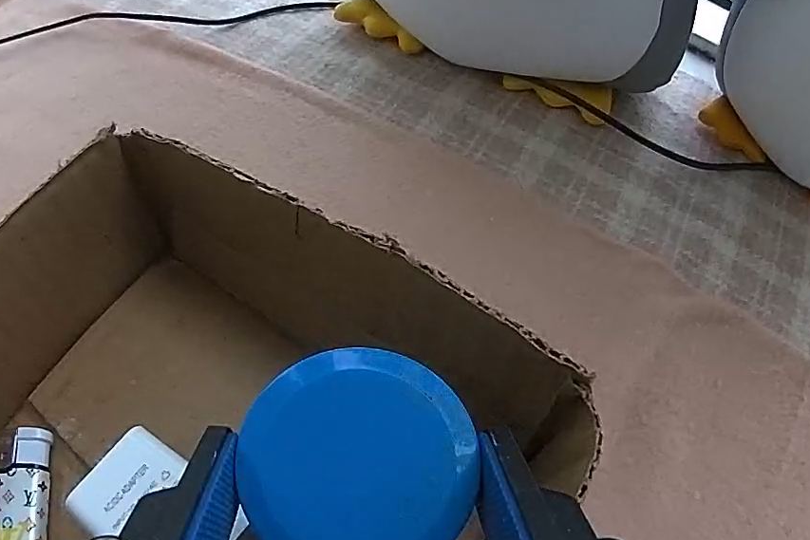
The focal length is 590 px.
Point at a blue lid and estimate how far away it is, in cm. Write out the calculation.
Location: (360, 451)
Opposite edges: (236, 467), (479, 467)
Size in the image = 479 - 236 = 243 px
Physical size ≈ 4.6 cm
Depth = focal length · physical size / size in the image = 590 · 4.6 / 243 = 11.2 cm
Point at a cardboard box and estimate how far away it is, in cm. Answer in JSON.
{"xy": [154, 284], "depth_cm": 21.0}
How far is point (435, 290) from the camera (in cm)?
13.6
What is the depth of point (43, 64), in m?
0.303
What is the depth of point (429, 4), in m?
0.254
